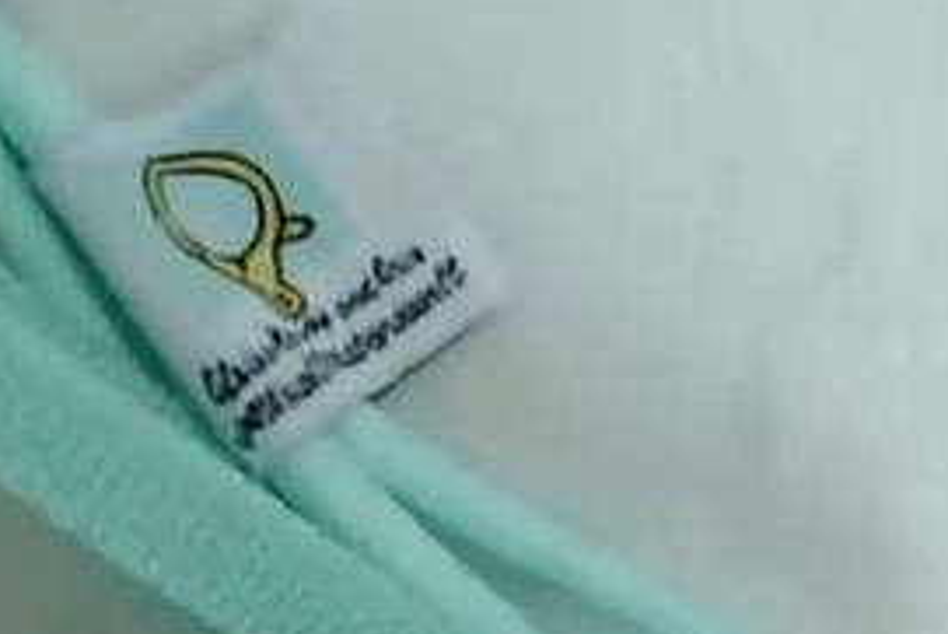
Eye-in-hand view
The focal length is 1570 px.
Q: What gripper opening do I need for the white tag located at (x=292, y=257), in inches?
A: Close to 1.0 in.
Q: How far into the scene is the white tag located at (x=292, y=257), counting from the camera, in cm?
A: It's about 13.8 cm away.
